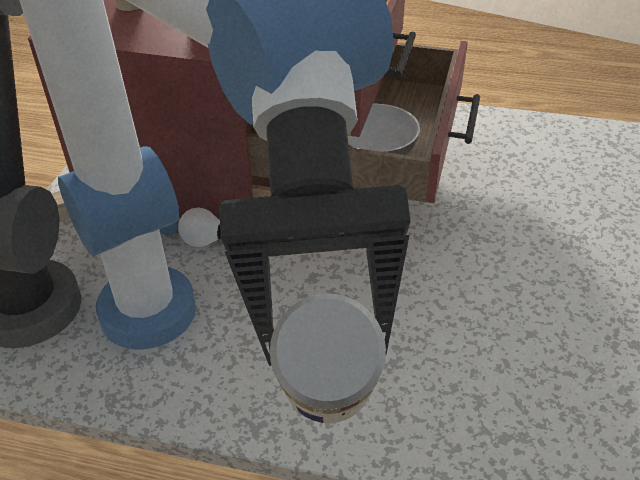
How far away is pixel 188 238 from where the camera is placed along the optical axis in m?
1.03

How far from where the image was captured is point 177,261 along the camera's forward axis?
1039 millimetres

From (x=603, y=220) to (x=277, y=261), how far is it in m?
0.51

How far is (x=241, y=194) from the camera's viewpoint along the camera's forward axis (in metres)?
1.04

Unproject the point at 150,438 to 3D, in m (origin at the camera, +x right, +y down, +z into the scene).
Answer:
(-0.197, 0.231, 0.821)

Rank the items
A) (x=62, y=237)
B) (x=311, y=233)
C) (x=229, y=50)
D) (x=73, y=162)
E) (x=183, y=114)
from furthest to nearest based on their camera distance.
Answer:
(x=62, y=237) > (x=183, y=114) > (x=73, y=162) > (x=229, y=50) > (x=311, y=233)

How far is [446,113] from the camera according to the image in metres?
0.99

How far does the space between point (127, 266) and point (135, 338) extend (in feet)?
0.35

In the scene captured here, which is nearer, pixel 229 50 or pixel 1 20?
pixel 229 50

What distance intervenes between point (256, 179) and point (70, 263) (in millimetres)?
322

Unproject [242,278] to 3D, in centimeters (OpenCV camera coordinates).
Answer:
(-5.1, 2.5, 46.3)

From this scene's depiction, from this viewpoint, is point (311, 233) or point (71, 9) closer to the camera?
point (311, 233)

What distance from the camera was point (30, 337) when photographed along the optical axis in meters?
0.91

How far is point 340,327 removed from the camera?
40.1 centimetres

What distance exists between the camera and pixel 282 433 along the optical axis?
0.82 meters

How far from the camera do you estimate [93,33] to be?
0.68 metres

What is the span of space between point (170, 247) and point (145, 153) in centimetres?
27.1

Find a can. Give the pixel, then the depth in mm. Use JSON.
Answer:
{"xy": [327, 356], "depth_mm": 396}
